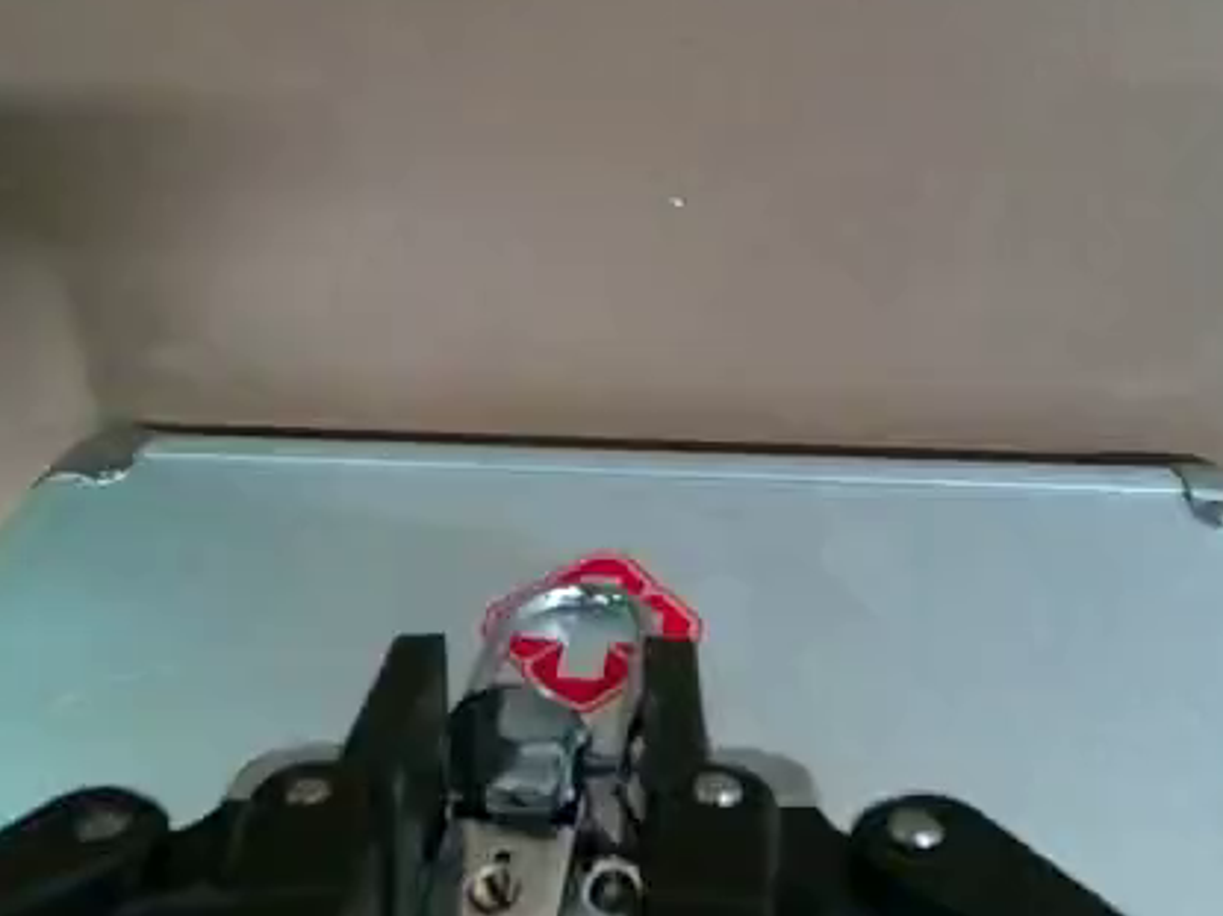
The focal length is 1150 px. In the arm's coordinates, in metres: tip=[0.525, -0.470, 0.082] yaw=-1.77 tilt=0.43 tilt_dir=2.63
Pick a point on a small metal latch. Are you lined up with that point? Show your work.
Small metal latch: at (537, 726)
Where the gripper would land: (560, 653)
Gap right in the image ≈ 0.002 m
Gap up in the image ≈ 0.010 m (as if seen from straight overhead; perspective puts the point's pixel below the landing spot)
Image right, in the arm's axes = (cos(yaw), sin(yaw)) = (cos(-1.77), sin(-1.77)) = (-0.198, -0.980)
Image up, in the arm's axes = (-sin(yaw), cos(yaw)) = (0.980, -0.198)
Move = gap right × image right + gap up × image up = 0.002 × (-0.198, -0.980) + 0.010 × (0.980, -0.198) = (0.009, -0.004) m
Goal = tip + move = (0.525, -0.470) + (0.009, -0.004) = (0.534, -0.474) m
Length of the move = √(0.009² + (-0.004)²) = 0.010 m
Lined up (within 0.02 m)? 0.010 < 0.02, so yes
